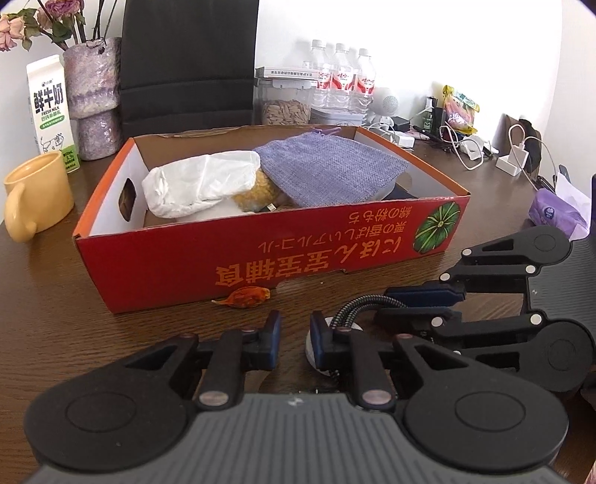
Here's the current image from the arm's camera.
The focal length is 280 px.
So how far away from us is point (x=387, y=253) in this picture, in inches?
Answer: Roughly 9.1 in from the viewpoint.
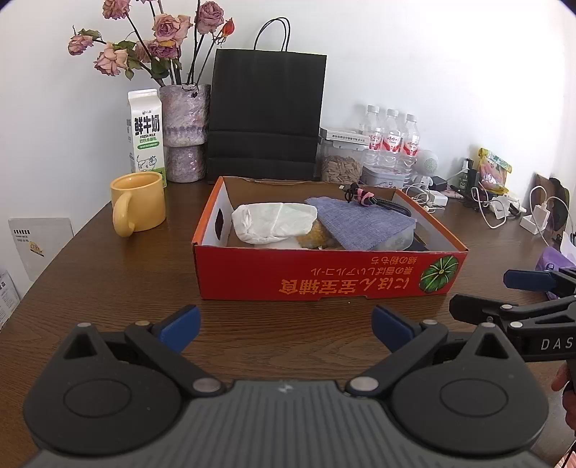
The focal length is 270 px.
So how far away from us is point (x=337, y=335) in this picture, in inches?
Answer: Roughly 10.0 in from the viewpoint.
